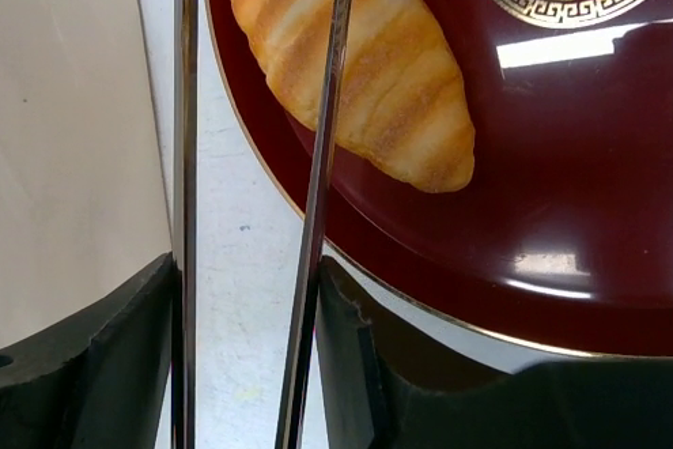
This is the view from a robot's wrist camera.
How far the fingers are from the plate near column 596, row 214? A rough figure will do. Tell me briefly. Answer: The distance from the fingertips to the plate near column 596, row 214 is 5in.
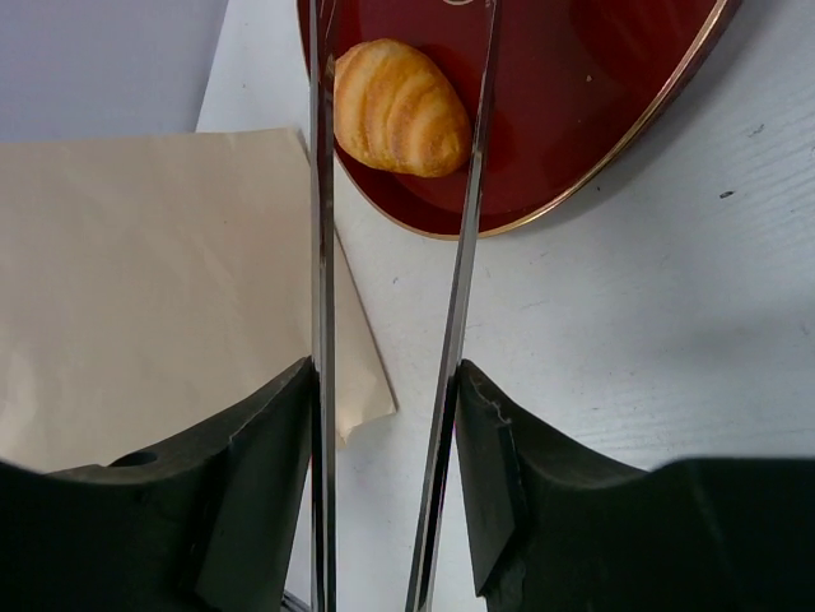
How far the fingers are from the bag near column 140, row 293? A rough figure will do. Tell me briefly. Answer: The distance from the fingertips to the bag near column 140, row 293 is 10in.
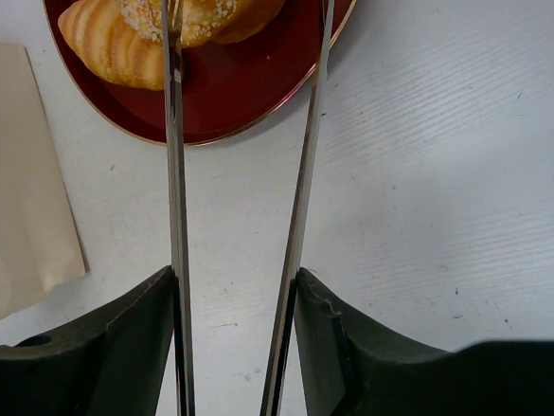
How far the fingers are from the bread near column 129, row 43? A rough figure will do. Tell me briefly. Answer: The distance from the fingertips to the bread near column 129, row 43 is 9in.
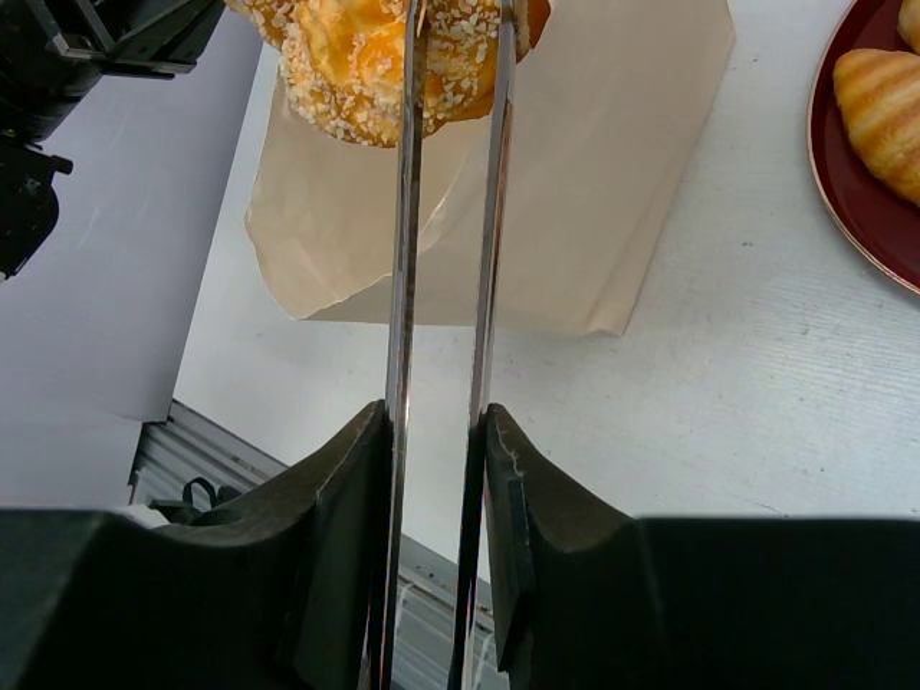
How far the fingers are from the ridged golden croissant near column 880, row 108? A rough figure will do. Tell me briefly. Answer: The distance from the fingertips to the ridged golden croissant near column 880, row 108 is 15in.
